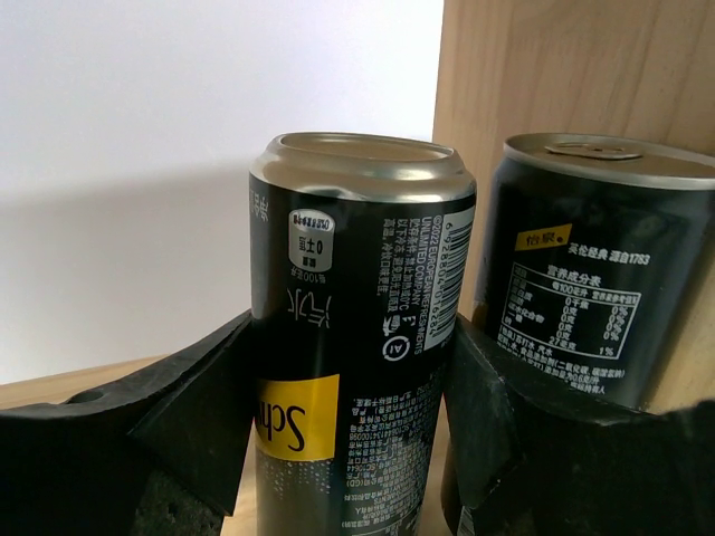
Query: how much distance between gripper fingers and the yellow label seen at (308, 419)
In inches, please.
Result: 1.9 in
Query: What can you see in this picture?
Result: Two dark drink cans, black gripper fingers, a white wall and some light wood are in view.
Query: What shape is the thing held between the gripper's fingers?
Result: It is a cylinder that narrows slightly near the top.
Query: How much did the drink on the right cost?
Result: Can't tell from the photo.
